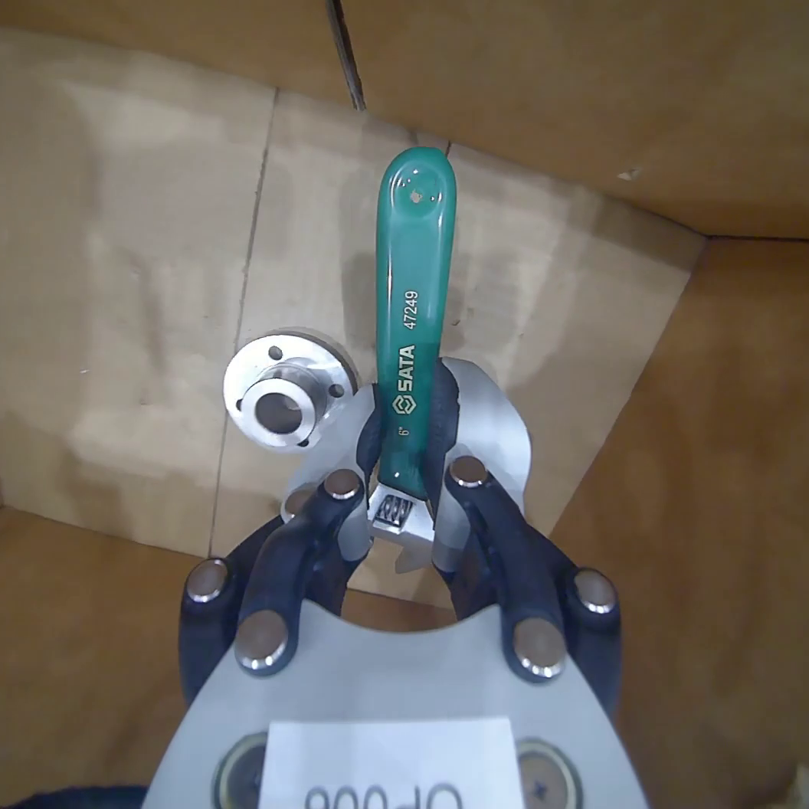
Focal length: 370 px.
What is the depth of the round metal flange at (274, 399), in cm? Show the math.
Real size ≈ 5.1 cm
Endpoints: (246, 435), (324, 338)
Size in pixels = √((324 - 246)² + (435 - 338)²) = 124 px
Distance = focal length × real size / size in pixels = 370 × 5.1 / 124 = 15.2 cm
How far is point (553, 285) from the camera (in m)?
0.147
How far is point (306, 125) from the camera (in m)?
0.127
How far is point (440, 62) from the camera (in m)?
0.074
